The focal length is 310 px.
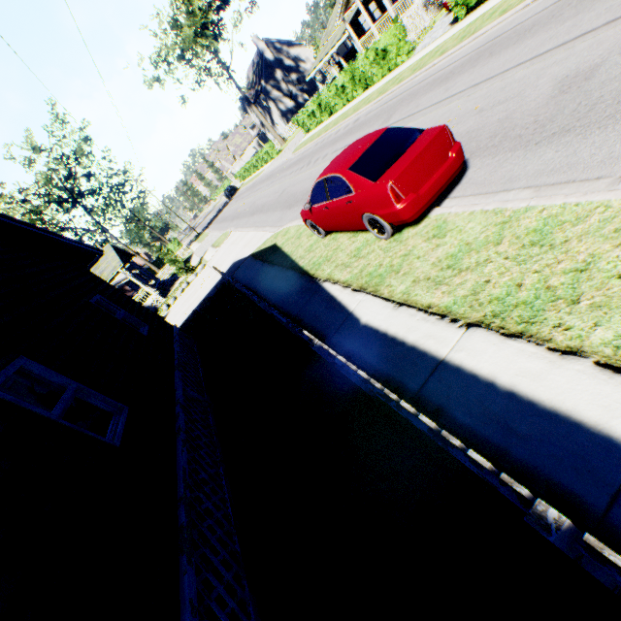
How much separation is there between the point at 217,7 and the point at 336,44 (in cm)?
1573

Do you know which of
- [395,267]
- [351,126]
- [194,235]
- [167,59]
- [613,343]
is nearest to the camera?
[613,343]

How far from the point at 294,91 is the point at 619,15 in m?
52.8

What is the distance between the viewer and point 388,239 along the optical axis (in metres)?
6.32

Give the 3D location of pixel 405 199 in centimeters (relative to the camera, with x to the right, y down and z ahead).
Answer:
(164, -193, 540)

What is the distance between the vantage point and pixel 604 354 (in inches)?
103

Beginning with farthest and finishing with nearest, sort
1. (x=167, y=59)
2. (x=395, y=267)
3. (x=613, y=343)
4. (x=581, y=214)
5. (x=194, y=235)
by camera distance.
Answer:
(x=194, y=235) → (x=167, y=59) → (x=395, y=267) → (x=581, y=214) → (x=613, y=343)

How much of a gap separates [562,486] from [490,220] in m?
3.59

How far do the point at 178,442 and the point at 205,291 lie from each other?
13.3 m

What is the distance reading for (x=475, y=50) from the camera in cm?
1031

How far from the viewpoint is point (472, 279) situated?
13.6ft

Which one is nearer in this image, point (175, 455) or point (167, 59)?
point (175, 455)

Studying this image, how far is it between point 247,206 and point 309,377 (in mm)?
25938

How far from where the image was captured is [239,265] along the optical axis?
15125 mm

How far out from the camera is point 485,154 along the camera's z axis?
19.7 feet

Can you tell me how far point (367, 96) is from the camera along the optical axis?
19.2 m

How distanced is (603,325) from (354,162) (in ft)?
15.7

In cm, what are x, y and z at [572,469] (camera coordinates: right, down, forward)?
(197, 119, 233)

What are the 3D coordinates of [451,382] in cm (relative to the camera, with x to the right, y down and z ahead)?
(157, 80, 345)

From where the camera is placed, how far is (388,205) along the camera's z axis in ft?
18.1

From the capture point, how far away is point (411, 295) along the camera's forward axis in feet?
15.8

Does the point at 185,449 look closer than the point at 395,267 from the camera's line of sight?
Yes

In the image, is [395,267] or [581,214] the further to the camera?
[395,267]
